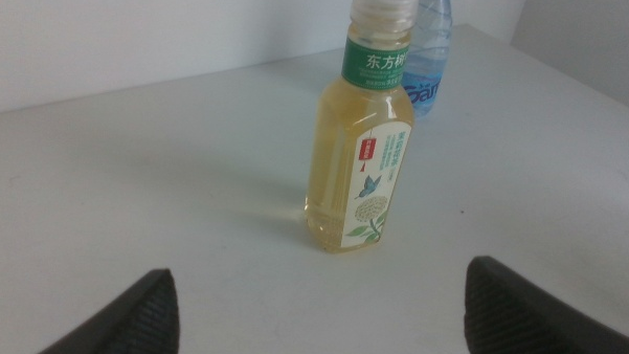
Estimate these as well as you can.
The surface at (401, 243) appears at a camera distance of 41.0 cm.
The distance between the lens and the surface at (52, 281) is 34.7 cm.
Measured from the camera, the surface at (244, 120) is 53.9 cm away.
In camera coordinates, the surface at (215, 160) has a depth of 47.6 cm.
